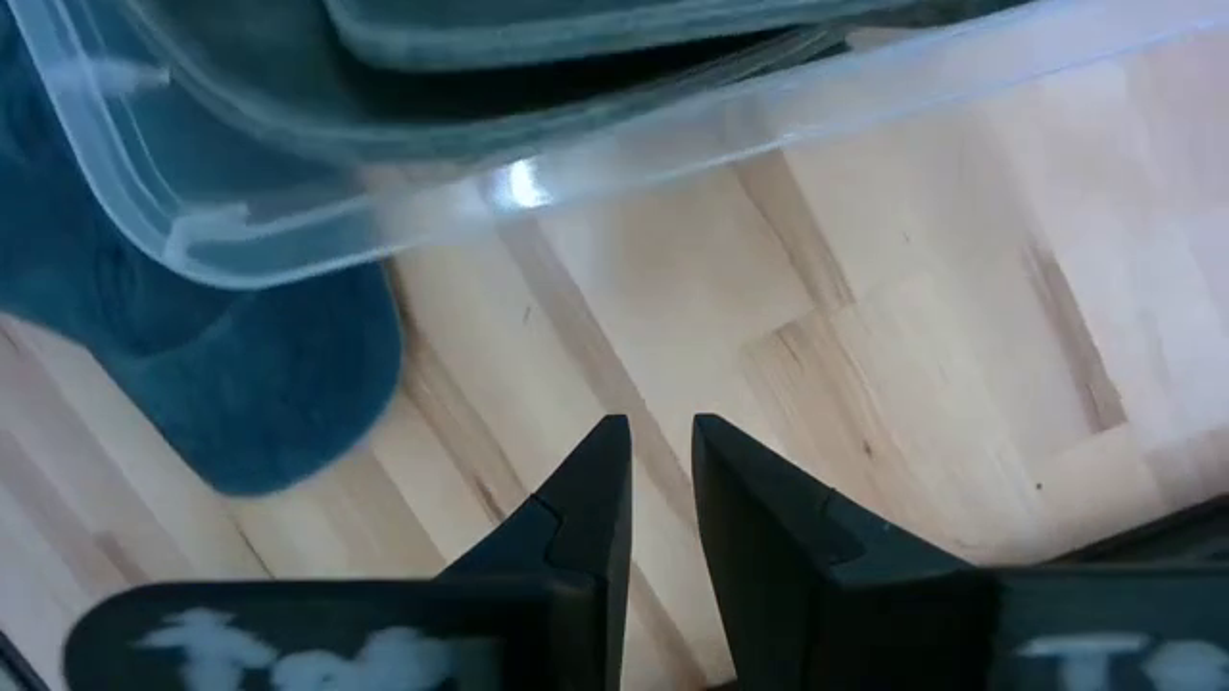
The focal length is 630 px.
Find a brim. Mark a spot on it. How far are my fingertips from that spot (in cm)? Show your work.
Where the fingertips would meet: pixel (675, 454), depth ≈ 10.9 cm
Brim: pixel (265, 394), depth ≈ 29.0 cm
Forward = object depth - fingertip depth = 29.0 - 10.9 = 18.1 cm
Right of the fingertips ≈ -17.3 cm
Down from the fingertips ≈ 0.3 cm
Distance = sqrt(forward^2 + right^2 + down^2) = sqrt(18.1^2 + (-17.3)^2 + 0.3^2) = 25.0 cm
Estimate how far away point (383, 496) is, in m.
0.313
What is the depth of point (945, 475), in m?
0.275
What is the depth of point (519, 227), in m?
0.272
